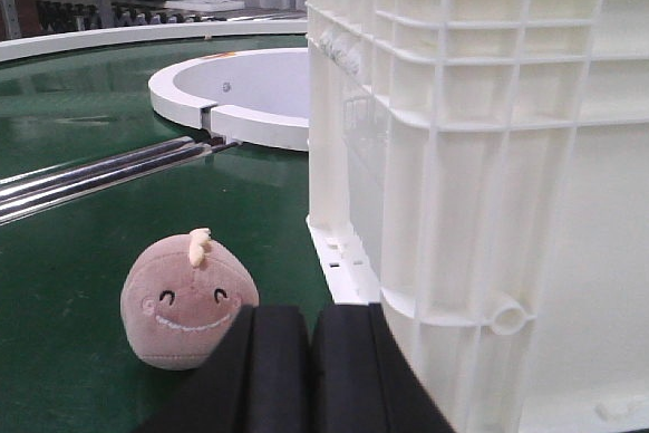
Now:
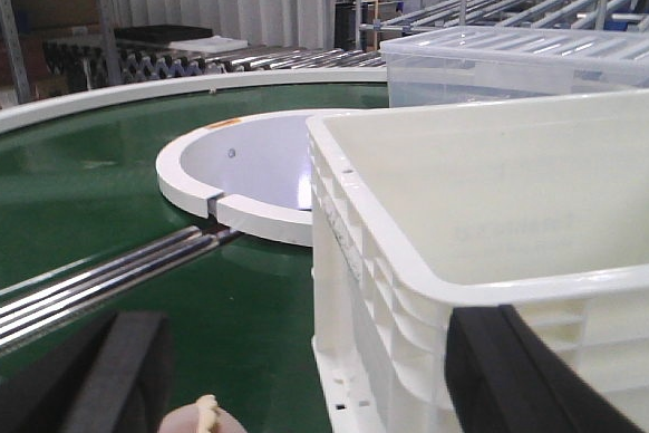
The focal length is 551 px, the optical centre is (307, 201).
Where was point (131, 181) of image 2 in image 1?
[122, 102]
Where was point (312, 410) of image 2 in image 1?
[306, 271]
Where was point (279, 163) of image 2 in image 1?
[275, 98]
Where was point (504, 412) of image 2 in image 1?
on the gripper
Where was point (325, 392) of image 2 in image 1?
[318, 254]
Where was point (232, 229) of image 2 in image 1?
[226, 138]
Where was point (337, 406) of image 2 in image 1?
[331, 265]
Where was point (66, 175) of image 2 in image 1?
[57, 98]
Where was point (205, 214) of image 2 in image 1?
[198, 126]
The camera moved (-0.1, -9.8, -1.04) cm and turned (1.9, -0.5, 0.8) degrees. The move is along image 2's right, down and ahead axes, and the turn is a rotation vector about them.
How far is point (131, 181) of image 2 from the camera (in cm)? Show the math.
Match in image 1: (122, 102)
Lens distortion: small
Corrected for the turn = (122, 102) rotated by (-1.9, 0.5, -0.8) degrees = (127, 124)
Parallax in y = 124 − 181 = -57 px
Pixels from centre = 124 − 201 = -77 px
Depth = (focal length × move down − pixels from centre × move ahead) ÷ parallax = (551 × (-9.8) − (-77) × (-1.04)) ÷ (-57) = (-5399.8 − 80.08) ÷ (-57) = -5479.88 ÷ (-57) = 96.1 cm
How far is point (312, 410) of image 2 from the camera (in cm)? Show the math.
Match in image 1: (306, 271)
Lens distortion: small
Corrected for the turn = (306, 271) rotated by (-1.9, 0.5, -0.8) degrees = (312, 290)
Parallax in y = 290 − 410 = -120 px
Pixels from centre = 290 − 201 = 89 px
Depth = (focal length × move down − pixels from centre × move ahead) ÷ parallax = (551 × (-9.8) − 89 × (-1.04)) ÷ (-120) = (-5399.8 − (-92.56)) ÷ (-120) = -5307.24 ÷ (-120) = 44.2 cm
